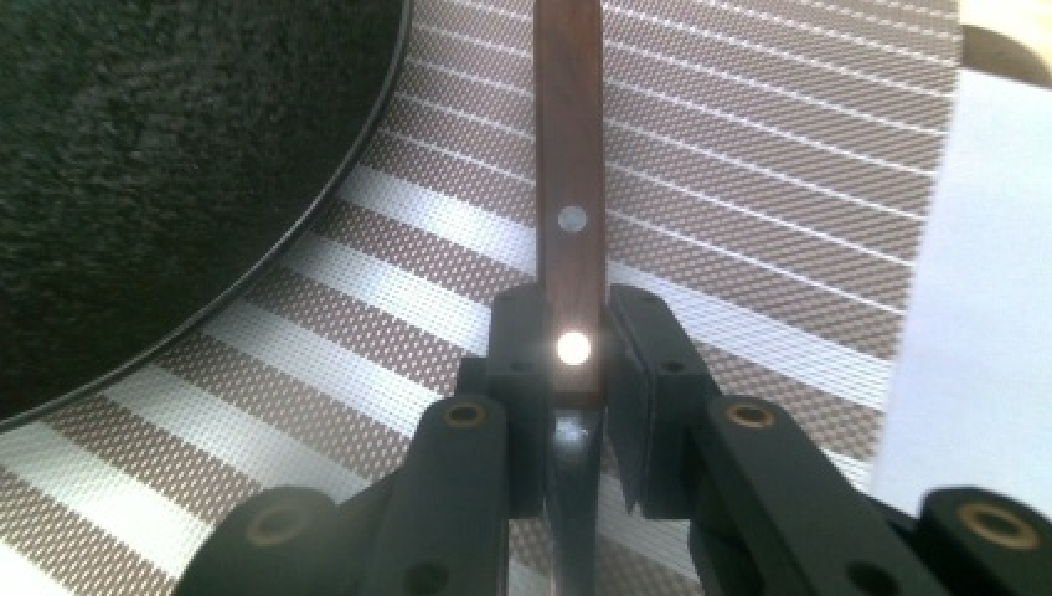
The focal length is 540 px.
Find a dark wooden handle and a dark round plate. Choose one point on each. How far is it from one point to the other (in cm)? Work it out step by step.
Dark wooden handle: pixel (564, 43), depth ≈ 9.3 cm
Dark round plate: pixel (192, 108), depth ≈ 14.6 cm
Difference in the image plane ≈ 9.8 cm
Depth difference = 14.6 - 9.3 = 5.3 cm
Straight-line distance = √(difference in the image plane² + depth difference²) = √(9.8² + 5.3²) = 11.1 cm
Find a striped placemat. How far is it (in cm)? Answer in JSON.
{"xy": [780, 100], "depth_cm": 14.0}
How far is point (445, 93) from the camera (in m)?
0.150
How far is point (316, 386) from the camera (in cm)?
12.1
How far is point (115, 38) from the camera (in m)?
0.161
